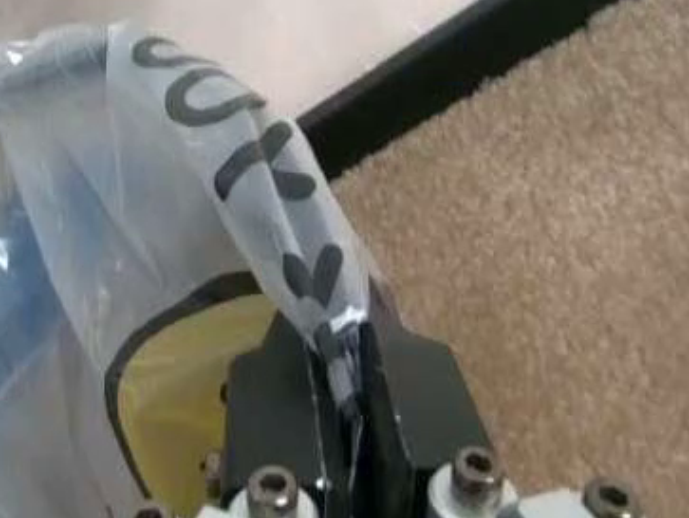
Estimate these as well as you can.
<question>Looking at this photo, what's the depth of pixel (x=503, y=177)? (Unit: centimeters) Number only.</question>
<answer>42.4</answer>
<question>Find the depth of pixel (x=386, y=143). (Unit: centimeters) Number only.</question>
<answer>46.5</answer>
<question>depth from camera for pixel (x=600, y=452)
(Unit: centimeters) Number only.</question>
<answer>34.1</answer>
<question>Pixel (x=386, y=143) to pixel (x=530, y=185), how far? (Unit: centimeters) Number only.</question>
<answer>10.5</answer>
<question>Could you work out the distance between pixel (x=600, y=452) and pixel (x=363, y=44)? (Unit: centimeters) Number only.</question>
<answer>23.0</answer>
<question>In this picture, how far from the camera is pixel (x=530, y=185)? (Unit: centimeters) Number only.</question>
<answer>41.6</answer>
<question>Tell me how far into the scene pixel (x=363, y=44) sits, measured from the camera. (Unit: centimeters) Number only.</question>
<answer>41.2</answer>
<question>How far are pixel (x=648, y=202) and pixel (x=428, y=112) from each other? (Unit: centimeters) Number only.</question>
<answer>14.7</answer>
